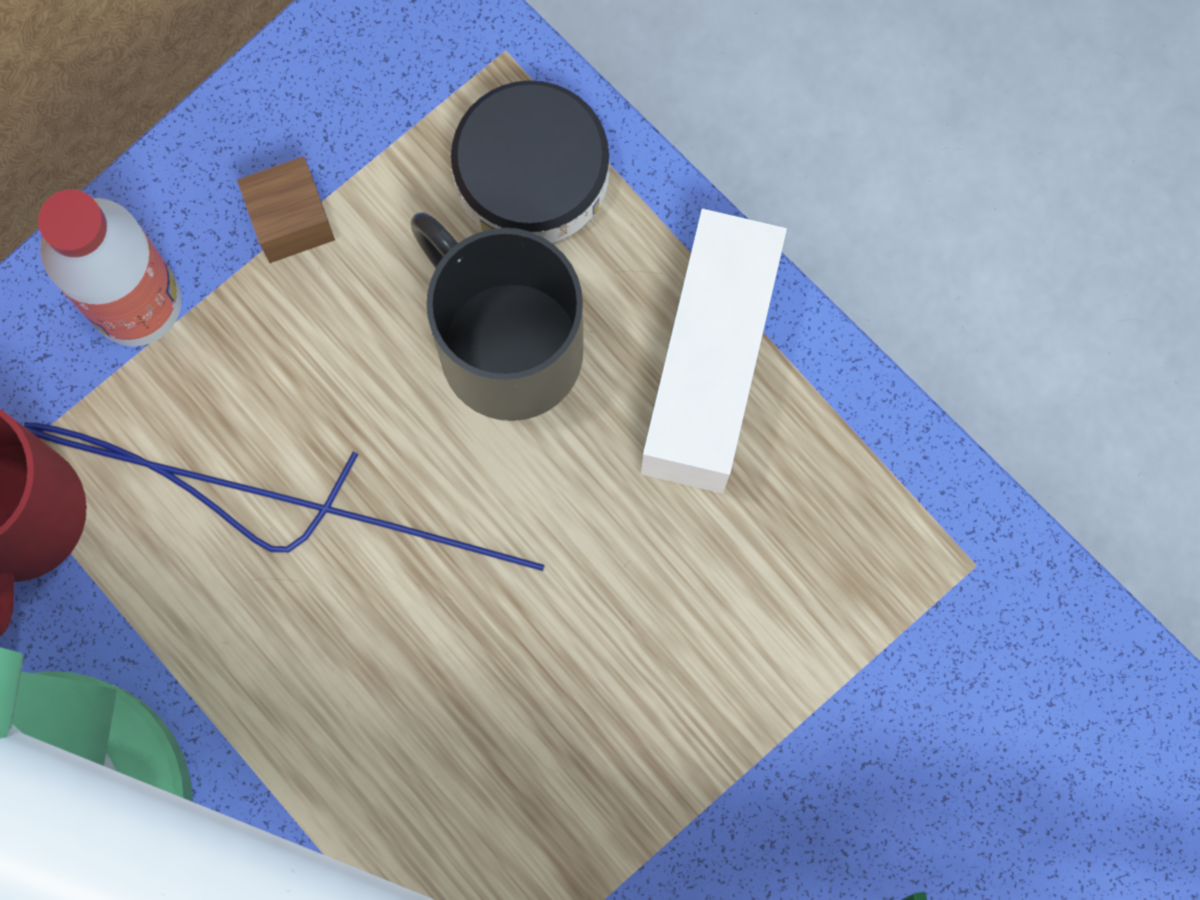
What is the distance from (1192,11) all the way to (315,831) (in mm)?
1162

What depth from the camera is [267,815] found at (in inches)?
45.05

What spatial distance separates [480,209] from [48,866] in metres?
0.485

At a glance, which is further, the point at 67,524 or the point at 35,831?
the point at 67,524

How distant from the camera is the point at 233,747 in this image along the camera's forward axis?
115.1 centimetres

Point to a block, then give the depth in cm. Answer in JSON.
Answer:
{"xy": [713, 351], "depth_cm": 113.1}

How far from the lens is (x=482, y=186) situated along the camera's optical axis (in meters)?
1.171

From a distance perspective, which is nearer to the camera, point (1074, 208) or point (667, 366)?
point (667, 366)

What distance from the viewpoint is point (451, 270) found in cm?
111.4

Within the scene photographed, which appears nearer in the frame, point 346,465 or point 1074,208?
point 346,465

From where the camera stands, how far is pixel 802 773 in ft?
3.772

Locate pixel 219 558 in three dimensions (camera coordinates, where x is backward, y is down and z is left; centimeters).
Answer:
(-116.9, 5.8, 20.2)

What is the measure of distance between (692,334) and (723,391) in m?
0.034

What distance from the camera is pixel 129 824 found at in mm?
815

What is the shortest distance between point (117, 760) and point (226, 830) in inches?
11.63

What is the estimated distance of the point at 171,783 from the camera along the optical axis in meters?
1.113

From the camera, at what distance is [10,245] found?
62.56 inches

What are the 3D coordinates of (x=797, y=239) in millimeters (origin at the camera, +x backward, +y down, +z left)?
(-1865, -178, -167)
